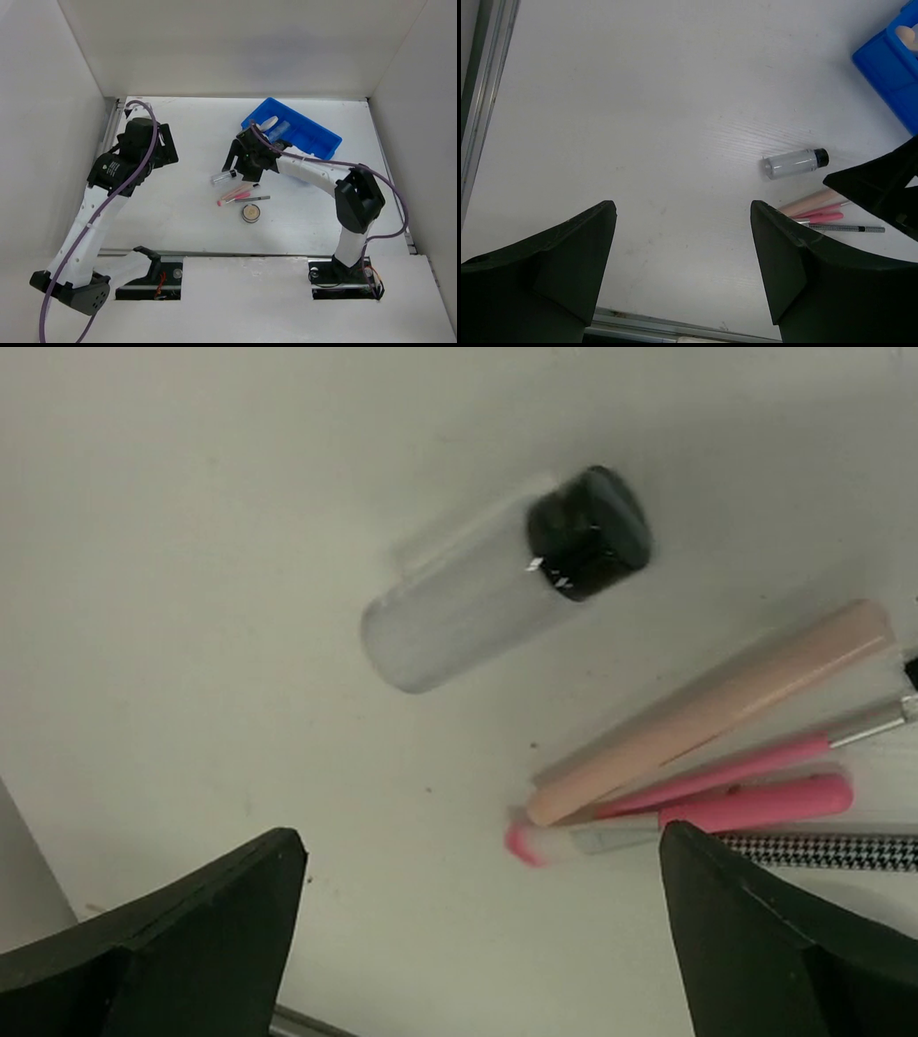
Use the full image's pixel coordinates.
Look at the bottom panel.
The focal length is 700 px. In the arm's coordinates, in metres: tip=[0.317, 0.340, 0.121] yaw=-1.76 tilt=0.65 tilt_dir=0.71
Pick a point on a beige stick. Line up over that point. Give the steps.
Beige stick: pixel (715, 709)
Going straight down, the gripper lands at: (638, 688)
Gap right in the picture ≈ 0.025 m
Gap up in the picture ≈ 0.000 m
Picture right, in the arm's axes = (cos(yaw), sin(yaw)) = (cos(-1.76), sin(-1.76)) = (-0.188, -0.982)
Picture up, in the arm's axes = (-sin(yaw), cos(yaw)) = (0.982, -0.188)
Move = gap right * picture right + gap up * picture up = 0.025 * (-0.188, -0.982) + 0.000 * (0.982, -0.188) = (-0.005, -0.025) m
Goal = tip + move = (0.317, 0.340) + (-0.005, -0.025) = (0.312, 0.315) m
Distance to move = sqrt((-0.005)^2 + (-0.025)^2) = 0.025 m
Lined up already (within 0.02 m)? 0.025 >= 0.02, so no
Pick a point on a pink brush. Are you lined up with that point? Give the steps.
Pink brush: pixel (732, 767)
Going straight down, the gripper lands at: (638, 688)
Gap right in the picture ≈ 0.032 m
Gap up in the picture ≈ -0.019 m
Picture right, in the arm's axes = (cos(yaw), sin(yaw)) = (cos(-1.76), sin(-1.76)) = (-0.188, -0.982)
Picture up, in the arm's axes = (-sin(yaw), cos(yaw)) = (0.982, -0.188)
Move = gap right * picture right + gap up * picture up = 0.032 * (-0.188, -0.982) + (-0.019) * (0.982, -0.188) = (-0.025, -0.028) m
Goal = tip + move = (0.317, 0.340) + (-0.025, -0.028) = (0.292, 0.312) m
Distance to move = sqrt((-0.025)^2 + (-0.028)^2) = 0.038 m
Lined up (within 0.02 m)? 0.038 >= 0.02, so no
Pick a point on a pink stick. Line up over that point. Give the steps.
Pink stick: pixel (732, 805)
Going straight down, the gripper lands at: (638, 688)
Gap right in the picture ≈ 0.034 m
Gap up in the picture ≈ -0.031 m
Picture right, in the arm's axes = (cos(yaw), sin(yaw)) = (cos(-1.76), sin(-1.76)) = (-0.188, -0.982)
Picture up, in the arm's axes = (-sin(yaw), cos(yaw)) = (0.982, -0.188)
Move = gap right * picture right + gap up * picture up = 0.034 * (-0.188, -0.982) + (-0.031) * (0.982, -0.188) = (-0.037, -0.028) m
Goal = tip + move = (0.317, 0.340) + (-0.037, -0.028) = (0.280, 0.312) m
Distance to move = sqrt((-0.037)^2 + (-0.028)^2) = 0.046 m
Lined up already (within 0.02 m)? 0.046 >= 0.02, so no
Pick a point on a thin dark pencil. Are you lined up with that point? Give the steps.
Thin dark pencil: pixel (892, 851)
Going straight down, the gripper lands at: (638, 688)
Gap right in the picture ≈ 0.080 m
Gap up in the picture ≈ -0.035 m
Picture right, in the arm's axes = (cos(yaw), sin(yaw)) = (cos(-1.76), sin(-1.76)) = (-0.188, -0.982)
Picture up, in the arm's axes = (-sin(yaw), cos(yaw)) = (0.982, -0.188)
Move = gap right * picture right + gap up * picture up = 0.080 * (-0.188, -0.982) + (-0.035) * (0.982, -0.188) = (-0.049, -0.072) m
Goal = tip + move = (0.317, 0.340) + (-0.049, -0.072) = (0.268, 0.268) m
Distance to move = sqrt((-0.049)^2 + (-0.072)^2) = 0.087 m
Lined up (within 0.02 m)? 0.087 >= 0.02, so no
